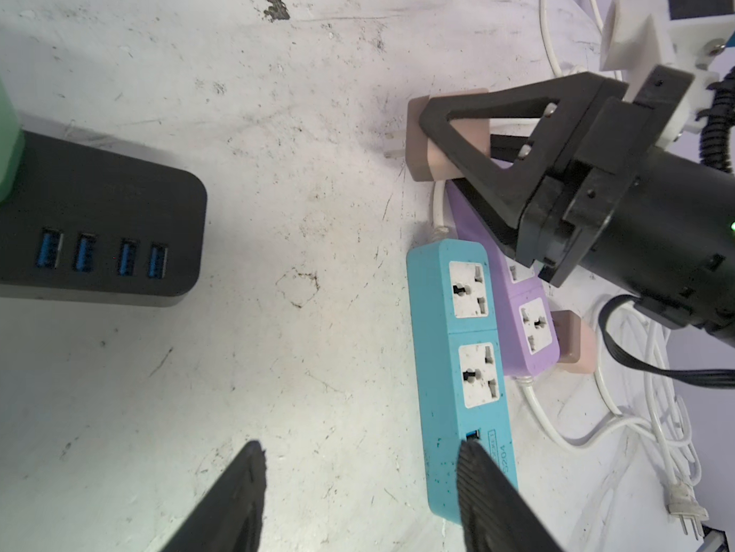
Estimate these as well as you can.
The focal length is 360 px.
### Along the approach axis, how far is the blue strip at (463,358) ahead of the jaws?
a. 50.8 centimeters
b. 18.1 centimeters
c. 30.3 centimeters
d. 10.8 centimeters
d. 10.8 centimeters

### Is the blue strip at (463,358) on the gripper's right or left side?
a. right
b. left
a. right

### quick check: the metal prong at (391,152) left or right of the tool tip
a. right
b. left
a. right

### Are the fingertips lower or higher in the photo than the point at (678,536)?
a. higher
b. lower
a. higher

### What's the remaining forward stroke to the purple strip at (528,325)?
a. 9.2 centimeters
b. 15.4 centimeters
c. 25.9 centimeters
b. 15.4 centimeters

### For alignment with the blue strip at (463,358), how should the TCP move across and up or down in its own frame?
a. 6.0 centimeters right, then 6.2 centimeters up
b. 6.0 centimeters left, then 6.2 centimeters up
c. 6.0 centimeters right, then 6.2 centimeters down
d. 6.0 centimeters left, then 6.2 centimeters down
c. 6.0 centimeters right, then 6.2 centimeters down

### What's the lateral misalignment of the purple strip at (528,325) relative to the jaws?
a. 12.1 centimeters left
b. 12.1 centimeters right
b. 12.1 centimeters right

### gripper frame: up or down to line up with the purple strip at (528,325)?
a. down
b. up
a. down

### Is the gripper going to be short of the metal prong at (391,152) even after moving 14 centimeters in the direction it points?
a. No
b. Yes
b. Yes

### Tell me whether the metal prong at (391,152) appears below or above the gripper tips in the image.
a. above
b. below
a. above

